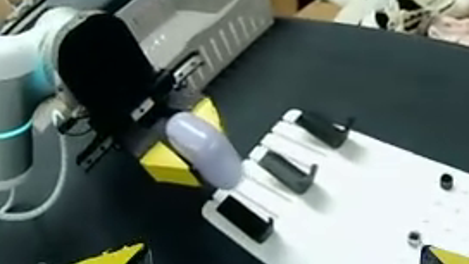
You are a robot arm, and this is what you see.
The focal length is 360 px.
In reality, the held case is 2.6 centimetres wide.
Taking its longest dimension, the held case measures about 5.7 centimetres.
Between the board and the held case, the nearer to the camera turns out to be the held case.
